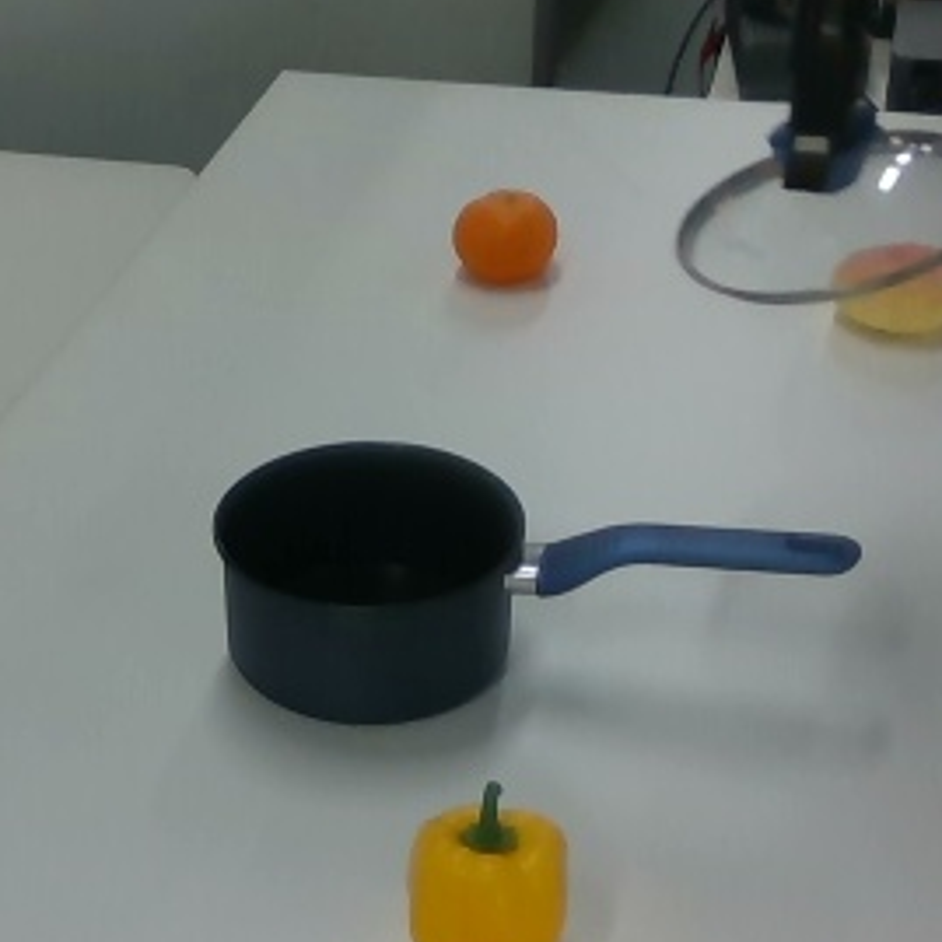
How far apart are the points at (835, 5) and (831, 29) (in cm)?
2.1
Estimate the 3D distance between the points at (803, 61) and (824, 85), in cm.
1.7
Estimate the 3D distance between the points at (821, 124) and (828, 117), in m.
0.005
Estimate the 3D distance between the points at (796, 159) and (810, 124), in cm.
3.4
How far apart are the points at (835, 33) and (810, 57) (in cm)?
1.6
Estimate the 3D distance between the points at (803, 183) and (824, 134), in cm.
3.4
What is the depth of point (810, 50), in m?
1.034
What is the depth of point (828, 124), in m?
1.063
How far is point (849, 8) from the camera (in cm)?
104.2
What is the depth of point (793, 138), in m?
1.099
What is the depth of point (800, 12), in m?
1.068
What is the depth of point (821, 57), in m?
1.035
